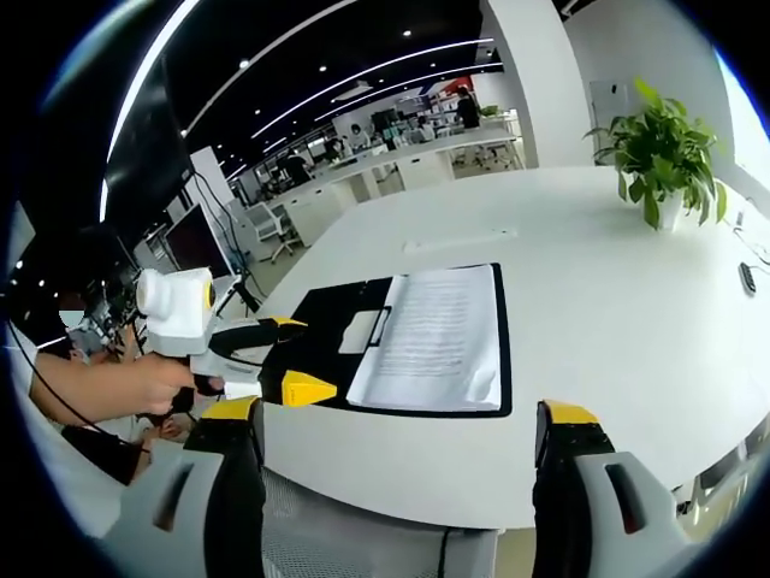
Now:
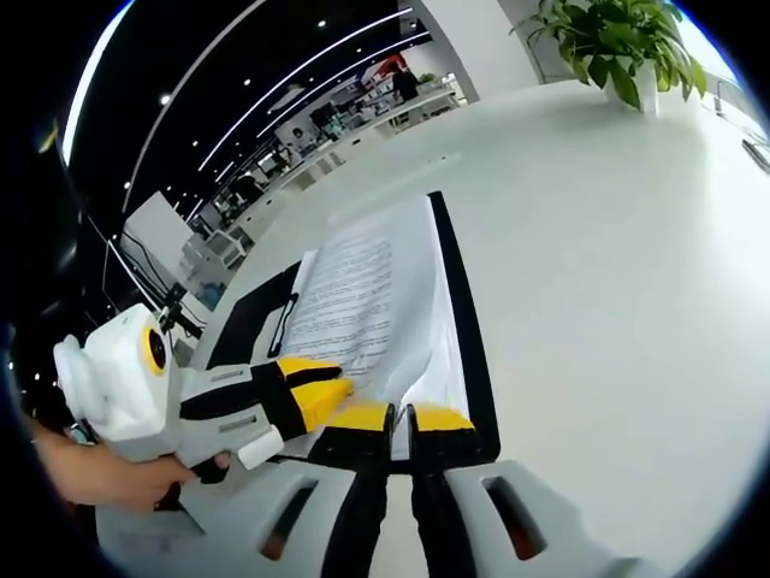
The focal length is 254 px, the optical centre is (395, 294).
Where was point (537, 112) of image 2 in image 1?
[581, 207]
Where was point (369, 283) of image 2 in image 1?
[452, 316]
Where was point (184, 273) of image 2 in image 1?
[217, 232]
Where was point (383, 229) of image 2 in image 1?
[459, 281]
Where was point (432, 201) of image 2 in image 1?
[493, 270]
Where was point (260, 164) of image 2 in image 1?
[309, 146]
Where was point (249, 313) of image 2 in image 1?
[331, 306]
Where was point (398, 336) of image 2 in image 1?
[471, 352]
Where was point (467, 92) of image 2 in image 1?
[526, 137]
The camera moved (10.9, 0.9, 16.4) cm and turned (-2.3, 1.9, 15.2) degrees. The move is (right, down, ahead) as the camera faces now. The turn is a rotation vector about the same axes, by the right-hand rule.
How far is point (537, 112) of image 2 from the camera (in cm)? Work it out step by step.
Match in image 1: (581, 207)
Lens distortion: too large to triangulate
Depth ~ 39.6 cm
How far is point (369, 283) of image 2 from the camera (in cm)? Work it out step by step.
Match in image 1: (452, 316)
Lens distortion: small
With the camera's turn undone = (452, 316) rotated by (2.3, -1.9, -15.2) degrees = (446, 291)
Parallax in x = 446 - 369 = 77 px
Pixels from centre = 446 - 395 = 51 px
Depth = (focal length * move right - pixels from centre * move ahead) / parallax = (254 * 10.9 - 51 * 16.4) / 77 = (2768.6 - 836.4) / 77 = 1932.2 / 77 = 25.1 cm
